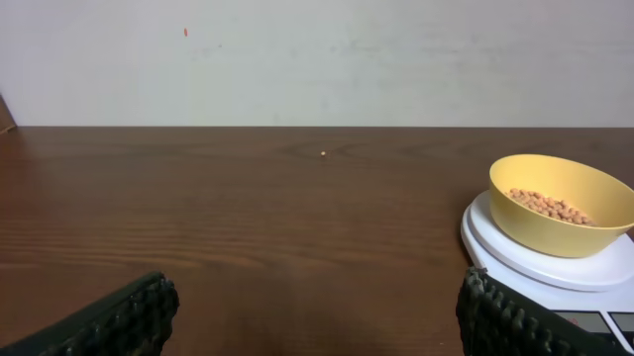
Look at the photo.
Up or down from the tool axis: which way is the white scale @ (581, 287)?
down
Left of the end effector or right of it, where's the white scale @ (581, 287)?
right
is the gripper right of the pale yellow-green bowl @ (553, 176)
no
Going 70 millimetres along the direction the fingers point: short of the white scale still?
yes
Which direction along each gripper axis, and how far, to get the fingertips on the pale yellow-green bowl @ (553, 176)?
244 millimetres to the right, 72 millimetres down, 230 millimetres forward
